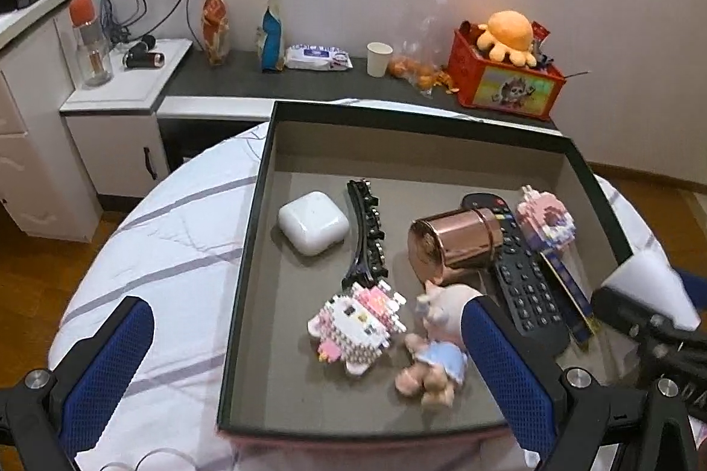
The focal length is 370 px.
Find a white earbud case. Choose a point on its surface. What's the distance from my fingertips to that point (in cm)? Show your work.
Where the fingertips would meet: at (303, 288), depth ≈ 13.1 cm
White earbud case: at (313, 222), depth ≈ 24.9 cm
Forward = object depth - fingertip depth = 24.9 - 13.1 = 11.8 cm
Right of the fingertips ≈ 0.7 cm
Down from the fingertips ≈ -1.4 cm
Straight-line distance = √(forward² + right² + down²) = √(11.8² + 0.7² + (-1.4)²) = 11.9 cm
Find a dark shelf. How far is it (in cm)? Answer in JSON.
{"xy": [313, 85], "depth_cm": 99.1}
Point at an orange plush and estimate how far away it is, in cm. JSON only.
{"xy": [510, 37], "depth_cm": 85.3}
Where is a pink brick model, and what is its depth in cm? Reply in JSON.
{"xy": [549, 218], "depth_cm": 26.1}
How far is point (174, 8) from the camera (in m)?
1.000
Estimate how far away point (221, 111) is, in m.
0.893
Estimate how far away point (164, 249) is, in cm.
25.2
